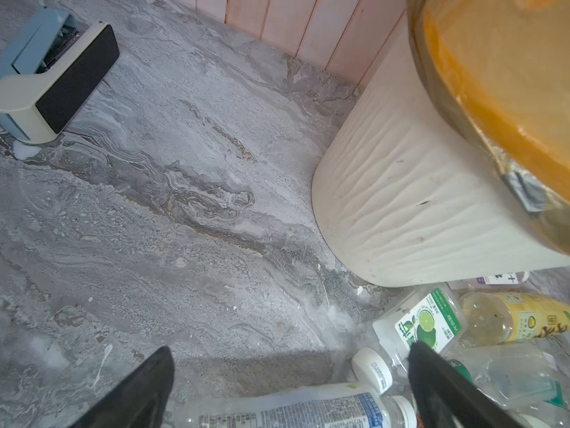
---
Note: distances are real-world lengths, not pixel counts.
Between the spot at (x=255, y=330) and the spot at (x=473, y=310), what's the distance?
About 303 millimetres apart.
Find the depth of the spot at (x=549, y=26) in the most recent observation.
About 98 millimetres from the camera.
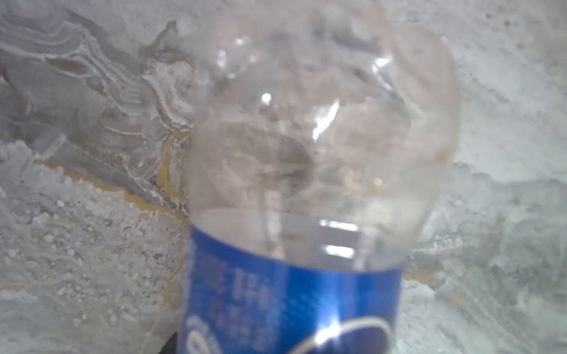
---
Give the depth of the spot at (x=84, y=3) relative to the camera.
The depth is 96 millimetres.
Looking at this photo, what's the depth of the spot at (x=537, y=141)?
Somewhere near 121 millimetres.
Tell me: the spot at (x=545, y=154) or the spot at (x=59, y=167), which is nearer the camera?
The spot at (x=59, y=167) is closest.
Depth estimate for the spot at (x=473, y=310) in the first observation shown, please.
Roughly 323 millimetres.
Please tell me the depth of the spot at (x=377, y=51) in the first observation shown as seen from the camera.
The depth is 457 millimetres.
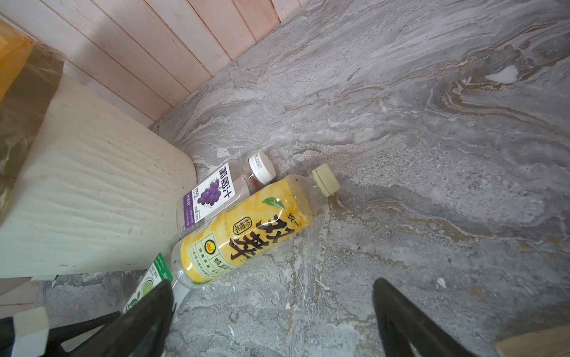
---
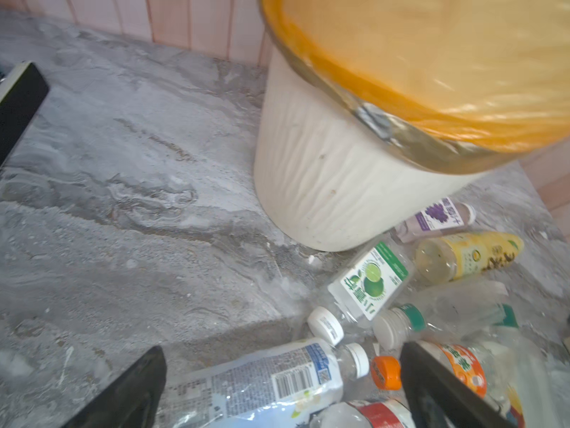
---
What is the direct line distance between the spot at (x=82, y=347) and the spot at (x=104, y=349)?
They're about 19 millimetres apart.
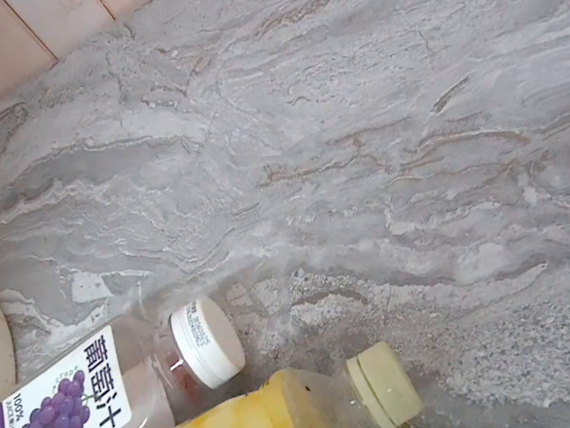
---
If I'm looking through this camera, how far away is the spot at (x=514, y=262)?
The spot at (x=514, y=262) sits about 254 millimetres away.
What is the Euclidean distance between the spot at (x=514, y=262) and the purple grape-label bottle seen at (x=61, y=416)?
Approximately 224 millimetres.
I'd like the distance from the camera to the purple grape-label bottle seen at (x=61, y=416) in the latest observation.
That's 263 millimetres.
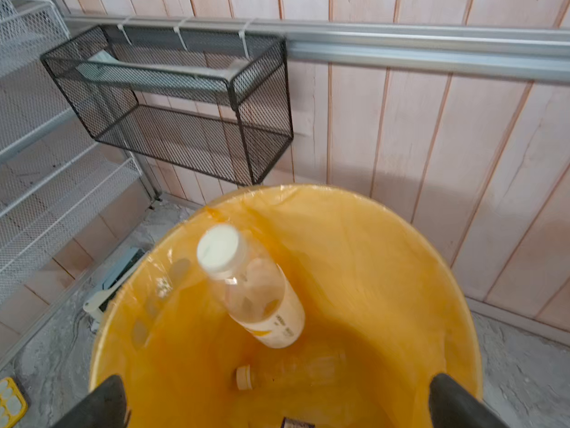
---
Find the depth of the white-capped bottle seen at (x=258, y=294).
Around 283 millimetres.
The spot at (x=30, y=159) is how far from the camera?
About 544 millimetres from the camera.
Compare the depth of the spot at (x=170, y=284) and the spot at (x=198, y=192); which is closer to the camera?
It's the spot at (x=170, y=284).
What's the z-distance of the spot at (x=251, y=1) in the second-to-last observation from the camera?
I'd say 417 millimetres.
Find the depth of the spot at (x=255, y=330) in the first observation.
It's about 248 millimetres away.
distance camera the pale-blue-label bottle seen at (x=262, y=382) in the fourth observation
195 millimetres from the camera.
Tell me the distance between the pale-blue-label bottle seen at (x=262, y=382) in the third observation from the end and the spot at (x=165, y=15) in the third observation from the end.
547 millimetres or so.
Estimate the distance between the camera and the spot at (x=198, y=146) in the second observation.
It's about 99 millimetres away.
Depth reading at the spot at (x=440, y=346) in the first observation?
Around 268 millimetres.
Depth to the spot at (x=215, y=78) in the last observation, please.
About 296 millimetres from the camera.
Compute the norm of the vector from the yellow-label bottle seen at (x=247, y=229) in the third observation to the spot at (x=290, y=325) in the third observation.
Straight line: 106 millimetres.
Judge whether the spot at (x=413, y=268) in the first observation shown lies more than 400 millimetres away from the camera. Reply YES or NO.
NO
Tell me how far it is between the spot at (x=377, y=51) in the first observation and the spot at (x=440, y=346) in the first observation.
Close to 470 millimetres.
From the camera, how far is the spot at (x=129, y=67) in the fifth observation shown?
Somewhere near 441 millimetres.
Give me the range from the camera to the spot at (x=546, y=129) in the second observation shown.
It's 121 millimetres away.
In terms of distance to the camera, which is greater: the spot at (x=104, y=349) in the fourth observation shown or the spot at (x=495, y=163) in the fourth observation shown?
It's the spot at (x=104, y=349) in the fourth observation shown.
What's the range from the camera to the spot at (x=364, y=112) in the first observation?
220 millimetres from the camera.
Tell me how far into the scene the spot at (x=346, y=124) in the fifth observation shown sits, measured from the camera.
The depth is 330 millimetres.
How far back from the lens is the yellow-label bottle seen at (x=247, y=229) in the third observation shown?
Approximately 207 millimetres.
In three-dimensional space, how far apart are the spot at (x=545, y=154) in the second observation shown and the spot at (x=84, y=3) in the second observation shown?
Approximately 193 millimetres.
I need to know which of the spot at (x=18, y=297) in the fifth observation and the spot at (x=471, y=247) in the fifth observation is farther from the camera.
The spot at (x=18, y=297) in the fifth observation is farther.
